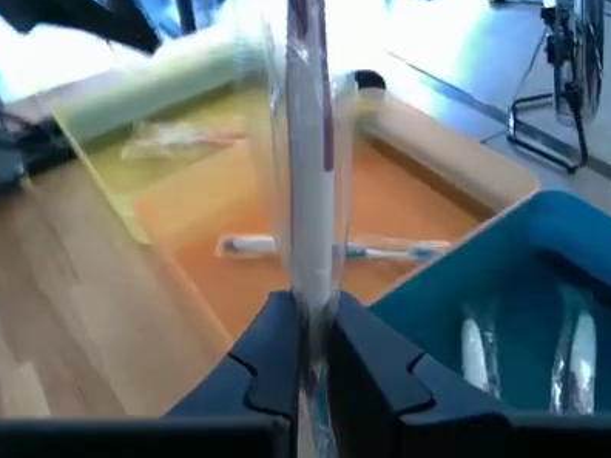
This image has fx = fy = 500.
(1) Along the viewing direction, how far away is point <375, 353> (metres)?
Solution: 0.075
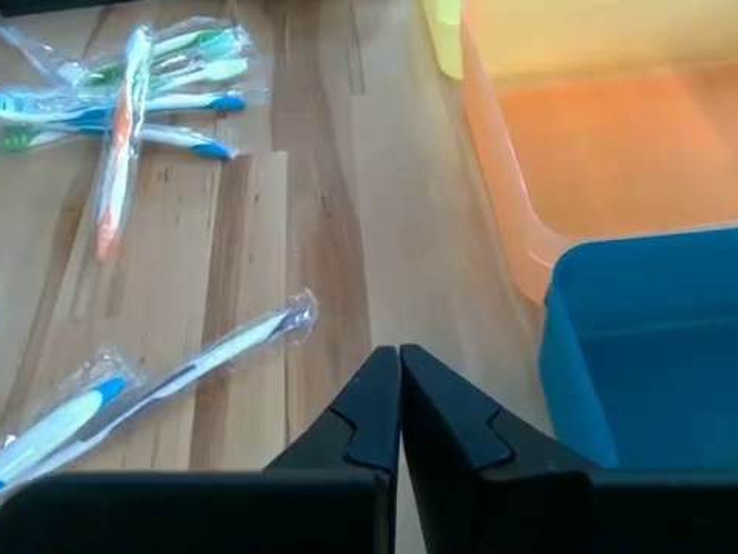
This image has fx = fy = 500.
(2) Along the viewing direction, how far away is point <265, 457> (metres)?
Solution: 0.220
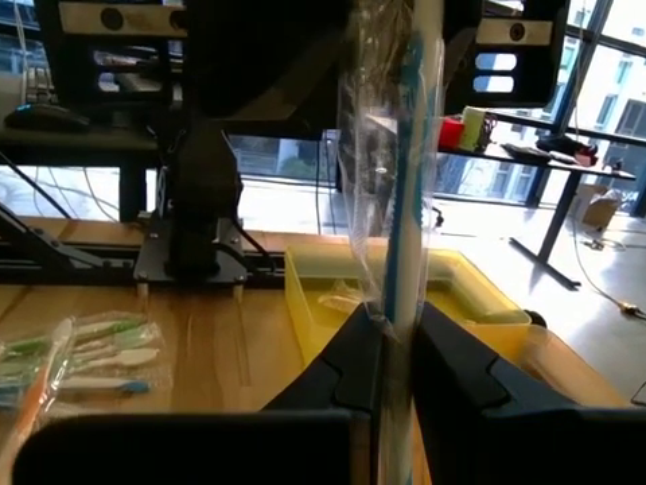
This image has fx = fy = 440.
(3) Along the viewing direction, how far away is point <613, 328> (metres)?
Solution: 2.339
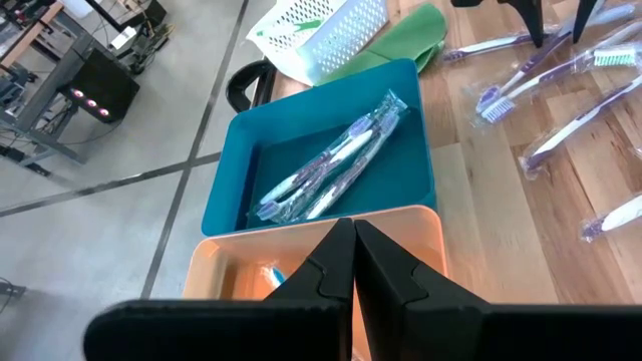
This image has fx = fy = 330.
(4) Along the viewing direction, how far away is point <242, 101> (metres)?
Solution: 0.569
